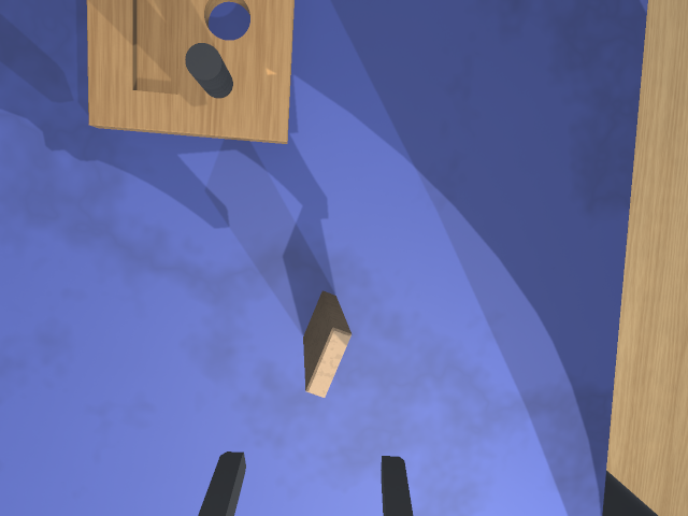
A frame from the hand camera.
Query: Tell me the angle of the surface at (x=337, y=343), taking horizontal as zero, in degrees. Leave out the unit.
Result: 0
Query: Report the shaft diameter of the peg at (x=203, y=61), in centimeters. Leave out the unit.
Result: 1.3
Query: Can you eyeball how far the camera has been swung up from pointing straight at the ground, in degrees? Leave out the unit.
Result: 10
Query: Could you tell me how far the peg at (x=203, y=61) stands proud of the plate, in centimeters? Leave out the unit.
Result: 2.7
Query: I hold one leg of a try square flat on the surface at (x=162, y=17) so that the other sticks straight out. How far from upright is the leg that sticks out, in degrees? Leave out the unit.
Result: 0
